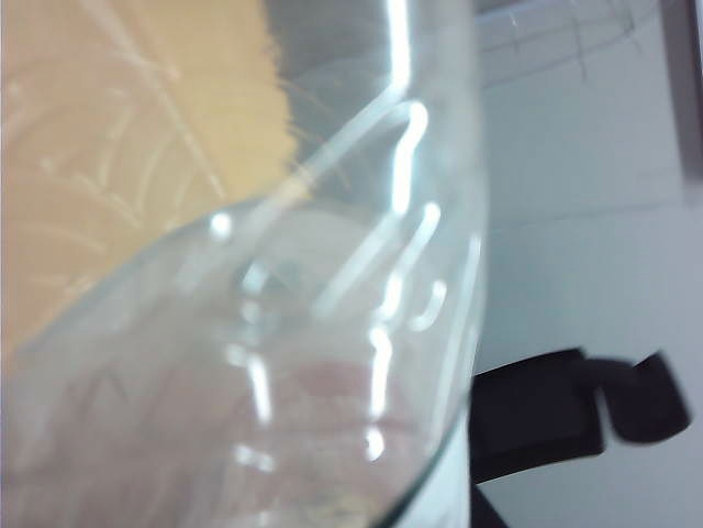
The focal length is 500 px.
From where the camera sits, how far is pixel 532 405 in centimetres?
111.9

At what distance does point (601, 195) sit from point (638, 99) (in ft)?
0.914

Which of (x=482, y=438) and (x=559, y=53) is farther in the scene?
(x=559, y=53)

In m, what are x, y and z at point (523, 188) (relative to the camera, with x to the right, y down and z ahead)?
(0.512, -0.228, 1.548)

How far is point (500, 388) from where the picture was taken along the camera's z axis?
4.111ft

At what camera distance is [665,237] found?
4.860 ft

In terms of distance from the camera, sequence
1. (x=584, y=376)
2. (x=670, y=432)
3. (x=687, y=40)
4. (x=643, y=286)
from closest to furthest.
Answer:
(x=670, y=432)
(x=584, y=376)
(x=687, y=40)
(x=643, y=286)

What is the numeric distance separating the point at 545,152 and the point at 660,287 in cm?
53.8

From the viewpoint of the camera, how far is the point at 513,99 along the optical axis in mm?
1493

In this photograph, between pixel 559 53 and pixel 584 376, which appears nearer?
pixel 584 376

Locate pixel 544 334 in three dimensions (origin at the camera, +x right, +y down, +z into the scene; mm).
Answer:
(612, 238, 1645)

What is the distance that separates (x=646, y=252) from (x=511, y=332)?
1.545 ft

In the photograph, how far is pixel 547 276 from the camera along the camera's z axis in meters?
1.595

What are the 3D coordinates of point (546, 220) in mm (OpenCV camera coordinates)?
(585, -130, 1554)

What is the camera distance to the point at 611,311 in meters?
1.571

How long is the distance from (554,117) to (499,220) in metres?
0.340

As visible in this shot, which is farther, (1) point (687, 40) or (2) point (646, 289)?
(2) point (646, 289)

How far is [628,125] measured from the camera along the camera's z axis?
1433mm

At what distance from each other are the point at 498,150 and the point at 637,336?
726 mm

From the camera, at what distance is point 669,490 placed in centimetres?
163.0

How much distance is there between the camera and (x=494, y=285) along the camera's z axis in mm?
1646

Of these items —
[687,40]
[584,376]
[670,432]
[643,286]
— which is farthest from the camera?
[643,286]

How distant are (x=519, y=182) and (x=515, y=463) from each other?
0.849 m
